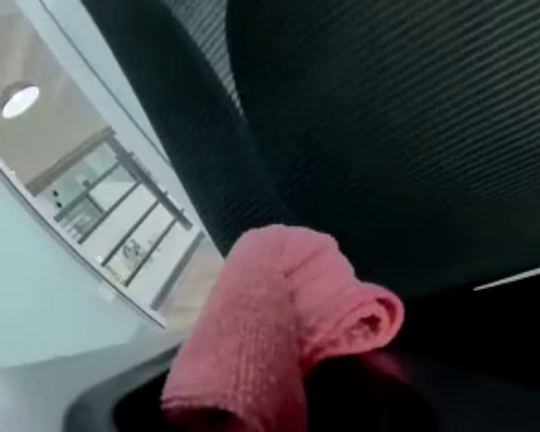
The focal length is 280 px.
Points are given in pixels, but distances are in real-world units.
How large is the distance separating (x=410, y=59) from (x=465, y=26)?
30 mm

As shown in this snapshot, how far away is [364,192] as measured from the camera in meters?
0.149

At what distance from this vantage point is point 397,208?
147 mm

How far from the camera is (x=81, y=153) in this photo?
145.5cm

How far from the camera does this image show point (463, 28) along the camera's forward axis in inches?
3.67

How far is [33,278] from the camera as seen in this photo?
891 millimetres

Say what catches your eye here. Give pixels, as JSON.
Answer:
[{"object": "pink cloth", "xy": [270, 361]}]

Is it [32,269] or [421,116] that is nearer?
[421,116]

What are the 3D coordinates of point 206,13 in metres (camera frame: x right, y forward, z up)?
(-0.039, 0.143, 0.124)

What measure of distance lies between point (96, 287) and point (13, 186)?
558 millimetres

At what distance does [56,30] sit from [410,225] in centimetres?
54.7

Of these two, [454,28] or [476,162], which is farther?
[476,162]

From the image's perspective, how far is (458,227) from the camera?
5.54 inches

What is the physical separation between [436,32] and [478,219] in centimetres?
10.1

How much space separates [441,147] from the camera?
0.407 feet

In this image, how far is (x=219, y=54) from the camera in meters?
0.149

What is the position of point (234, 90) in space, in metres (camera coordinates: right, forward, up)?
(-0.021, 0.152, 0.073)

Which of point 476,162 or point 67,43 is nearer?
point 476,162
